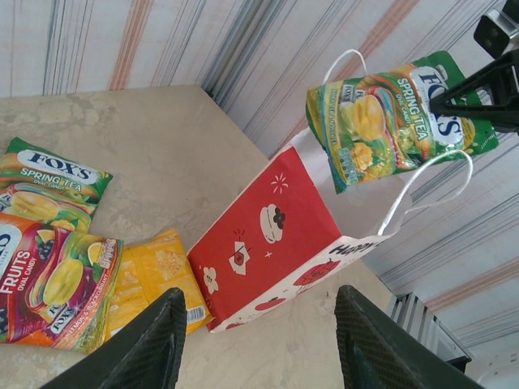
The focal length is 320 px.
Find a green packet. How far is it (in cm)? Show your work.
Pixel: (375, 127)
Edges: (386, 72), (414, 168)
Apparent span = √((414 - 386)² + (168 - 72)²) = 100 px
Physical span ≈ 11.0 cm
Distance from the camera = focal length × physical span / apparent span = 320 × 11.0 / 100 = 35.2 cm
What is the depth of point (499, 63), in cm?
29.6
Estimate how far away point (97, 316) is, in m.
0.350
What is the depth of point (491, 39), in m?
0.323
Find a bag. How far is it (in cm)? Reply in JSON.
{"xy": [289, 232], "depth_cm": 31.2}
